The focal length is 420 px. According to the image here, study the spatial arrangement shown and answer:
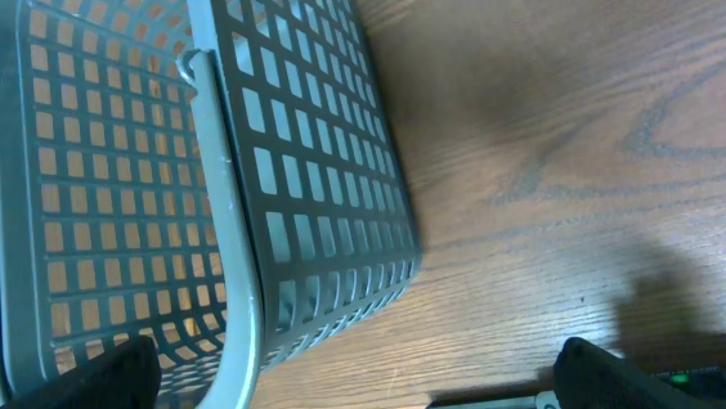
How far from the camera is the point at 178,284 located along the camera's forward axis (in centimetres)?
43.2

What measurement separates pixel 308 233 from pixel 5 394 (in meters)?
0.27

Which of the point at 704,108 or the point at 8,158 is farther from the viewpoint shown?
the point at 8,158

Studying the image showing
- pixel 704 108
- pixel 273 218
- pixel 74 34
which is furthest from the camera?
pixel 74 34

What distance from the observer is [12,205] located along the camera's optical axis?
34.2 centimetres

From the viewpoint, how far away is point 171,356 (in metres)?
0.39

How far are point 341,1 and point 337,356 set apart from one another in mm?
379

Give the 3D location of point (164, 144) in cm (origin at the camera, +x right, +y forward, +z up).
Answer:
(-22.7, 47.2, 6.8)

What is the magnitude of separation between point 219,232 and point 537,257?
0.28m

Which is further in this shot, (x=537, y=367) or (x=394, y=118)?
(x=394, y=118)

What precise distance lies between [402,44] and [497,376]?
0.34 m

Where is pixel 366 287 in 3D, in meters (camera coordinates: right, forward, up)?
(0.002, 0.282, -0.056)

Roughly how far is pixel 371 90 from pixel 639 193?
0.24m

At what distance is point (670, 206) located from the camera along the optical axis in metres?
0.32

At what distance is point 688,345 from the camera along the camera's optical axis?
12.01 inches

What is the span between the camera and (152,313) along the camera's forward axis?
1.313 ft

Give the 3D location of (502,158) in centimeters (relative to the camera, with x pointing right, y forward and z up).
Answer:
(12.7, 38.4, 4.1)

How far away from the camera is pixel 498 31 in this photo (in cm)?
39.3

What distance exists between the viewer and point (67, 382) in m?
0.07

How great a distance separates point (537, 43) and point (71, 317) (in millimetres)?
469

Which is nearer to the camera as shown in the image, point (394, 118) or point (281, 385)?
point (394, 118)

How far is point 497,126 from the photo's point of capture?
0.39 metres

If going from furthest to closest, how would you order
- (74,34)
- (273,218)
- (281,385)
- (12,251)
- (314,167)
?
(281,385) > (74,34) > (12,251) > (314,167) > (273,218)
